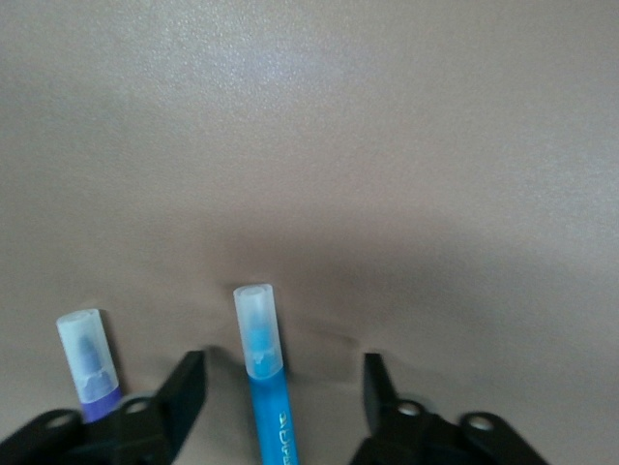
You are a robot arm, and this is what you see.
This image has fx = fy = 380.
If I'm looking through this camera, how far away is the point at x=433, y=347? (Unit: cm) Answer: 16.0
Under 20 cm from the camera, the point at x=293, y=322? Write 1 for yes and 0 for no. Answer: 1
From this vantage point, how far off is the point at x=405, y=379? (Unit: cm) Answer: 16.3
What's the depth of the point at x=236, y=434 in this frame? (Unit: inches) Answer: 6.7
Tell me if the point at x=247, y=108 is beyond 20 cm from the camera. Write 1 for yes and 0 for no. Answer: 0
